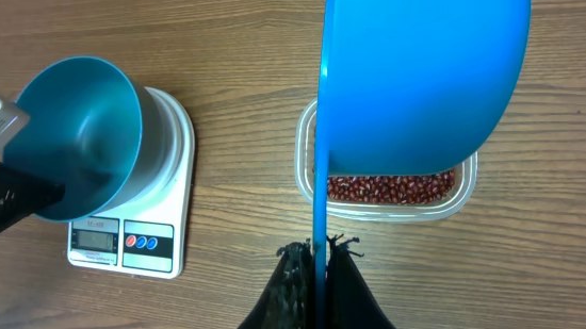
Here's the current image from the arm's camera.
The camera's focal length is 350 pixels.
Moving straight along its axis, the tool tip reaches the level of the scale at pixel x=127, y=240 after 10 inches.
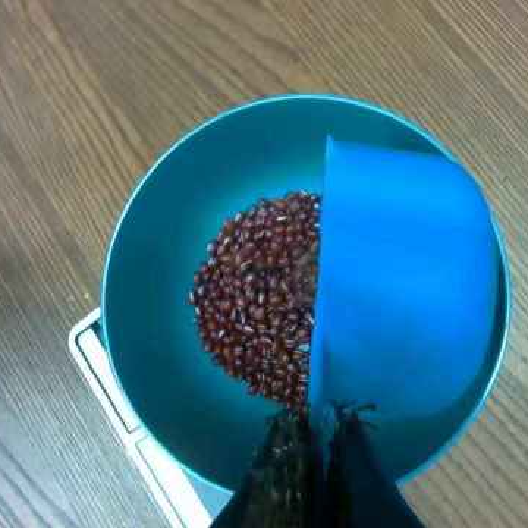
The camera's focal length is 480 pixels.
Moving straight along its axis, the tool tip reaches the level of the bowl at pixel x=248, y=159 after 6 inches.
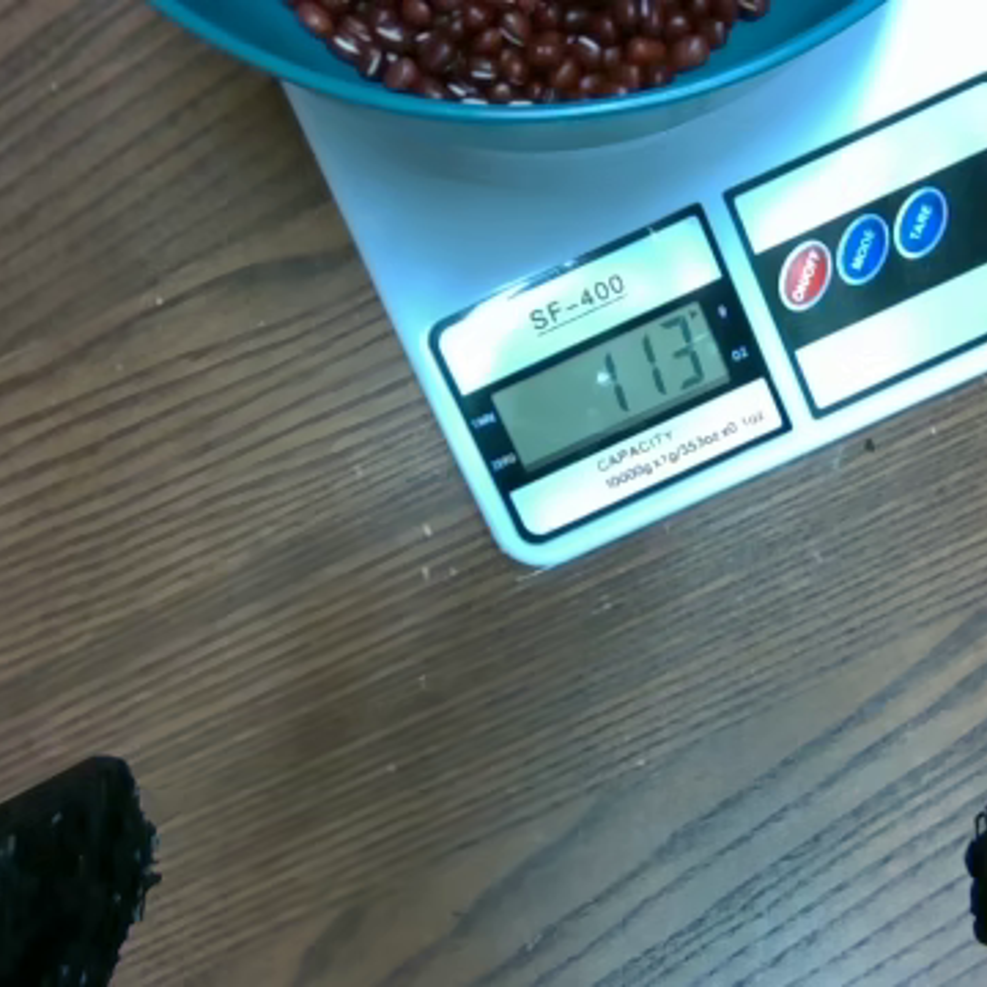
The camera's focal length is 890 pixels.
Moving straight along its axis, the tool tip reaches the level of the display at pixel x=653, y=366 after 5 inches.
